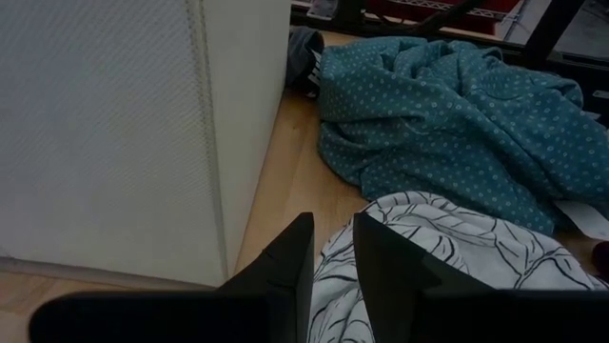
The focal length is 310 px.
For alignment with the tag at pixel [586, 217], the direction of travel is right.
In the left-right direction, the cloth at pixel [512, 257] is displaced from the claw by 0.12 m right.
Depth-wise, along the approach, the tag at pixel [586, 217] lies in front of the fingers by 0.13 m.
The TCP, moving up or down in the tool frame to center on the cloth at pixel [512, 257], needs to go 0.06 m down.
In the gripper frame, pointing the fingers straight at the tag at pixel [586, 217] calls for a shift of 0.22 m right and 0.07 m down.
